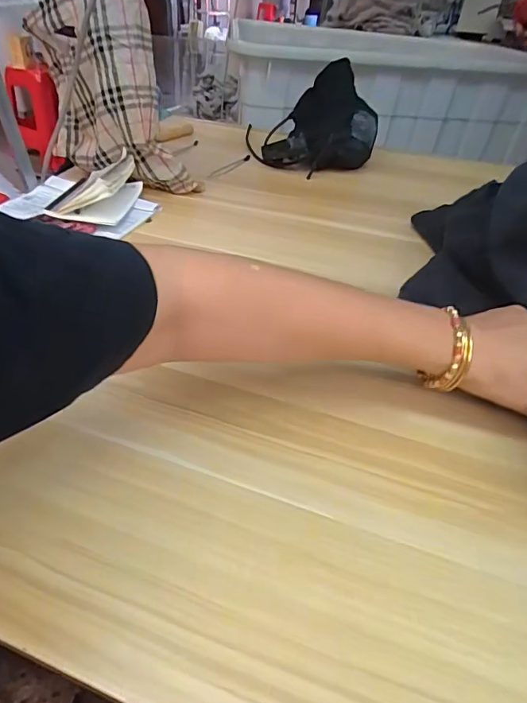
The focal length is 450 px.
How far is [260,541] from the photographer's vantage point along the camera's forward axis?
0.308m

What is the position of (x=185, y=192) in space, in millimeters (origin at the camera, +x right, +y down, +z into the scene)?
(-123, -249, 692)

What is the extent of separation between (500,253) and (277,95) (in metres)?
0.858

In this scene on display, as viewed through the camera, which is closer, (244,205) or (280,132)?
(244,205)

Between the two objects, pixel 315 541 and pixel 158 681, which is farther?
pixel 315 541

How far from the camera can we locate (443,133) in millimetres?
1197

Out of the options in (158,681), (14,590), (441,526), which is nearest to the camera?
(158,681)

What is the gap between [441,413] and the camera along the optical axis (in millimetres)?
402

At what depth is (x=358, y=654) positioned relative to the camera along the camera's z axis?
0.264 meters

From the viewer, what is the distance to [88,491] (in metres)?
0.324

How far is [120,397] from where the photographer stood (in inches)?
15.30

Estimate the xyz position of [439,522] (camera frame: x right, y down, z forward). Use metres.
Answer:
(0.121, 0.118, 0.325)

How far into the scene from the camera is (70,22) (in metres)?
0.574

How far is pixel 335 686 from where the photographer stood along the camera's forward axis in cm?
25.2

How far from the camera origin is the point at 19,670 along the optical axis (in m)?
0.824

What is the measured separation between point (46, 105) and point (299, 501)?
8.329 ft

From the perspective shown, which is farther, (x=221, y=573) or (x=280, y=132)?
(x=280, y=132)

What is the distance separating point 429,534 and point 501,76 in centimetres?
122.3

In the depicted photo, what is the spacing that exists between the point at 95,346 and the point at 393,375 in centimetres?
28.8

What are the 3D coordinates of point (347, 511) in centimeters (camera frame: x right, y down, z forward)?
(5.9, 11.2, 32.7)

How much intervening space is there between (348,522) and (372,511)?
20 millimetres

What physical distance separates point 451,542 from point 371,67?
1094 millimetres

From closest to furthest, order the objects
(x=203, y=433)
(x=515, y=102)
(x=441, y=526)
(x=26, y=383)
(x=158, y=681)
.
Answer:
1. (x=26, y=383)
2. (x=158, y=681)
3. (x=441, y=526)
4. (x=203, y=433)
5. (x=515, y=102)
